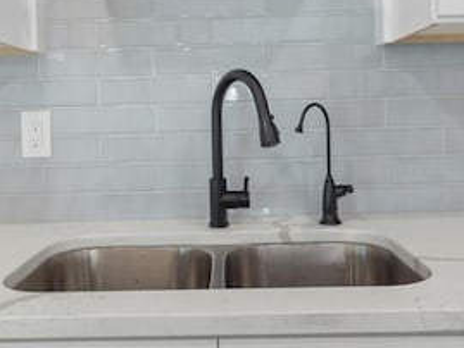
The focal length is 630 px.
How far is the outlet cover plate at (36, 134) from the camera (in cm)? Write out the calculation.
Endpoints: (35, 110), (36, 158)
True size ≈ 12.8 cm
Size in pixels = sqrt((36 - 35)^2 + (158 - 110)^2) = 48 px
Depth = focal length * true size / size in pixels = 630 * 12.8 / 48 = 168.0 cm
